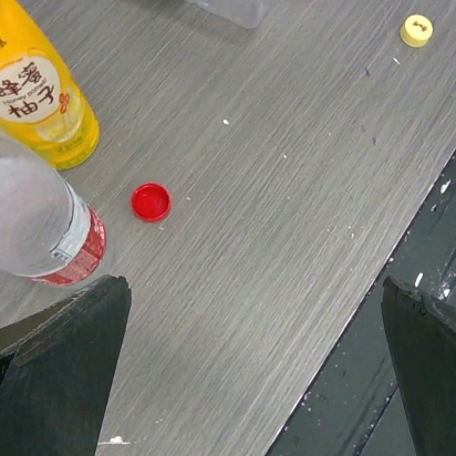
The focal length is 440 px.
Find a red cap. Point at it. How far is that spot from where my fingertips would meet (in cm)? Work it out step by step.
Where the fingertips would meet: at (254, 287), depth ≈ 14.9 cm
Red cap: at (151, 203), depth ≈ 36.5 cm
Ahead = object depth - fingertip depth = 36.5 - 14.9 = 21.6 cm
Right of the fingertips ≈ -9.2 cm
Down from the fingertips ≈ -4.4 cm
Distance = sqrt(ahead^2 + right^2 + down^2) = sqrt(21.6^2 + (-9.2)^2 + (-4.4)^2) = 23.9 cm
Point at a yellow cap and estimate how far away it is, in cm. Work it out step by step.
Position in the image: (416, 31)
Opposite edges: (403, 24), (430, 38)
Size in the image = sqrt((430 - 403)^2 + (38 - 24)^2) = 30 px
Actual size ≈ 3.0 cm
Distance from the camera = focal length * actual size / size in the image = 440 * 3.0 / 30 = 44.0 cm
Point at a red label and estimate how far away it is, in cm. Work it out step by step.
Position in the image: (90, 256)
Opposite edges: (56, 284), (103, 225)
Size in the image = sqrt((103 - 56)^2 + (284 - 225)^2) = 75 px
Actual size ≈ 5.0 cm
Distance from the camera = focal length * actual size / size in the image = 440 * 5.0 / 75 = 29.3 cm
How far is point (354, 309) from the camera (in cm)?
36.8
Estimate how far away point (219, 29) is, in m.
0.418
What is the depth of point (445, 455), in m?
0.100
